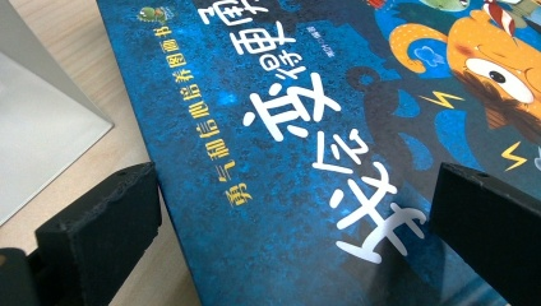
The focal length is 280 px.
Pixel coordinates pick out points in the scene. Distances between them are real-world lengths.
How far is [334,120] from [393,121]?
0.083 feet

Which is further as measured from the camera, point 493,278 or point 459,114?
point 459,114

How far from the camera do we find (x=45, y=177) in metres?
0.125

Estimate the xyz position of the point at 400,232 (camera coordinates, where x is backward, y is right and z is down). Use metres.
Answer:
(-0.087, 0.041, 0.025)

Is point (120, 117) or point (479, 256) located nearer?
point (479, 256)

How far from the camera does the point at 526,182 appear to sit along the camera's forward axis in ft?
0.347

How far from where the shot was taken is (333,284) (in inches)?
3.03

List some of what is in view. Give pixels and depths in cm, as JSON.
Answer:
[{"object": "blue cover", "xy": [306, 128], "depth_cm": 10.4}]

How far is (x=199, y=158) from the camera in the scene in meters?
0.092

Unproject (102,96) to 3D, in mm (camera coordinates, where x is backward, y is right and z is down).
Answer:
(-151, -92, -31)

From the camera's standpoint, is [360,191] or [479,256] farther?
[360,191]

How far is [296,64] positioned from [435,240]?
0.088 m

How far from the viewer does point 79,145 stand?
0.134 metres

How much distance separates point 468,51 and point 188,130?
0.159 m

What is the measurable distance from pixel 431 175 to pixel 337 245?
0.155ft

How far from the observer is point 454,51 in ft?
0.497

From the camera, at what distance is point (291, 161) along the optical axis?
9.6 cm

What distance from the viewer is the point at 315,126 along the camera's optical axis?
0.105 meters
